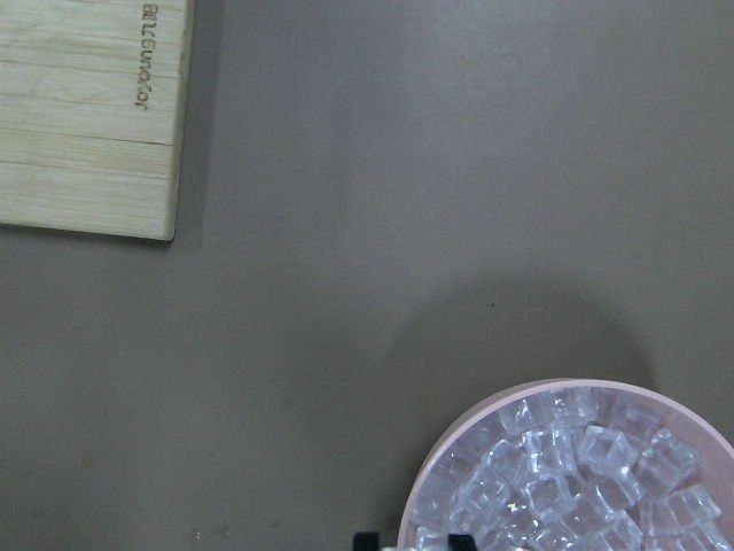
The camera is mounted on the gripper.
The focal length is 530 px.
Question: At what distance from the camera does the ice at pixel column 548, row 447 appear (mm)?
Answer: 308

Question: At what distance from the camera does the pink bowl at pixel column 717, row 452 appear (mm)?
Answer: 285

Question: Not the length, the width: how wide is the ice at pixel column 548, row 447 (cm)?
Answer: 2.5

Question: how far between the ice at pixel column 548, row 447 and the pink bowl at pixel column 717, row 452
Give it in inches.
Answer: 3.4

